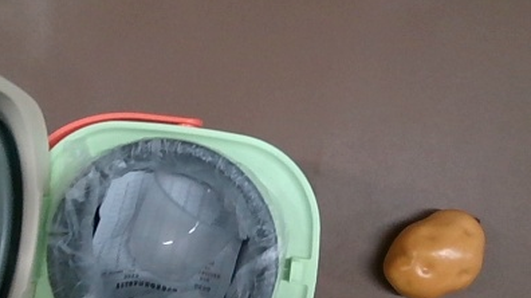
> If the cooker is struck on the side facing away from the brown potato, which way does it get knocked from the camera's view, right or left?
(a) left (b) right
(b) right
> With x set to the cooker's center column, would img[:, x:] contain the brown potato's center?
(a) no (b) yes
(b) yes
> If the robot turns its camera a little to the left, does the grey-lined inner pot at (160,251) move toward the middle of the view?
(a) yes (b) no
(a) yes
